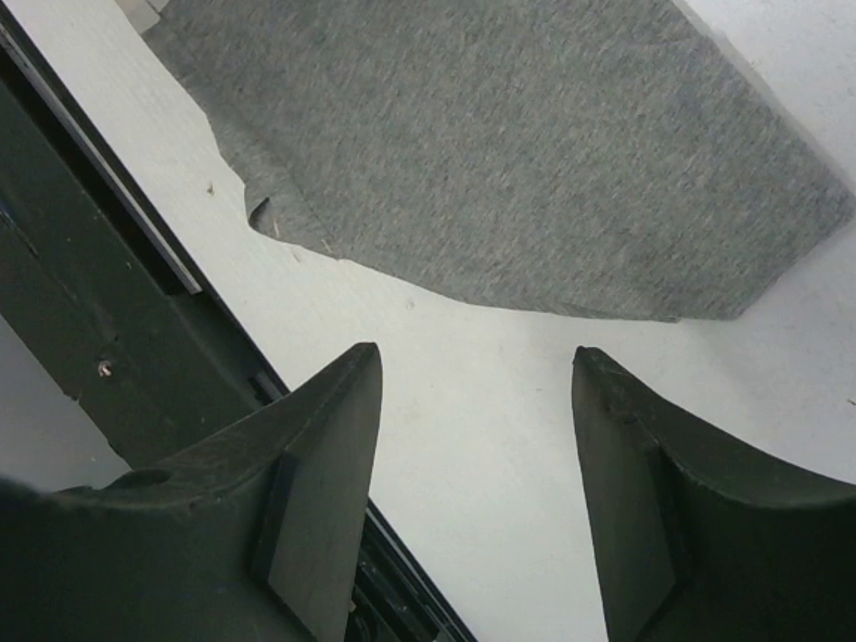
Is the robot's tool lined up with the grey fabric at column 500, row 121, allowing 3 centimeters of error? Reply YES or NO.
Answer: YES.
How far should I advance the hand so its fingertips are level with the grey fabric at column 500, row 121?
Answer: About 10.7 centimeters, forward only.
